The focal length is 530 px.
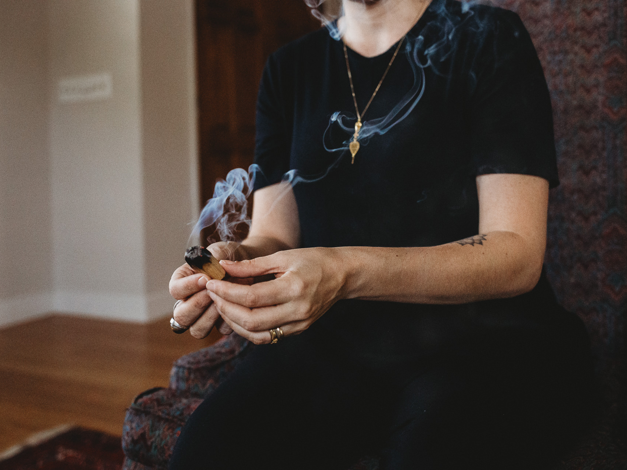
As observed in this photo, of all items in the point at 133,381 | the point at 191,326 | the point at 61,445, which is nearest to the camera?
the point at 191,326

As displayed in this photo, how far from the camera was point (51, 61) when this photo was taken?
10.8ft

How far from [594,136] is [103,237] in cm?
286

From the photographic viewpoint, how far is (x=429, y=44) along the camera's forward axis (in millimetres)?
897

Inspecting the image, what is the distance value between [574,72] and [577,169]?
20 cm

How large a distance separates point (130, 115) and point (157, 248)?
796 millimetres

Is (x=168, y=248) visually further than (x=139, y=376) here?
Yes

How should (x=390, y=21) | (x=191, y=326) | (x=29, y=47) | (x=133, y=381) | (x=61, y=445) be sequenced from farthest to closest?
(x=29, y=47)
(x=133, y=381)
(x=61, y=445)
(x=390, y=21)
(x=191, y=326)

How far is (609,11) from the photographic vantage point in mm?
1075

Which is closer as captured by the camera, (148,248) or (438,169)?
(438,169)

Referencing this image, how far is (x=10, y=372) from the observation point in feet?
7.61

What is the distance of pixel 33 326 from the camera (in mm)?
3095

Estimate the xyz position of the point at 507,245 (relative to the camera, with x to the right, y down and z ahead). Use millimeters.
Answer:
(262, 14, 720)

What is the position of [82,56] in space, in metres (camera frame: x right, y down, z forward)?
(-1.39, -1.07, 3.20)

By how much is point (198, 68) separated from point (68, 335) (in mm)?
1775

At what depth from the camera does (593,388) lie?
2.73 feet

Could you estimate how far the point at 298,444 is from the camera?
0.72 metres

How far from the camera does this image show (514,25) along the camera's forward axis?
845 millimetres

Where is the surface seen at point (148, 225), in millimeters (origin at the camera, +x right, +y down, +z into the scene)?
(-979, -58, 3162)

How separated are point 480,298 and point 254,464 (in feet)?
1.23

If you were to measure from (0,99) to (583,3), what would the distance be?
2997 mm

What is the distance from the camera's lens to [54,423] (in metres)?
1.83

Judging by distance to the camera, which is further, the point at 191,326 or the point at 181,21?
the point at 181,21
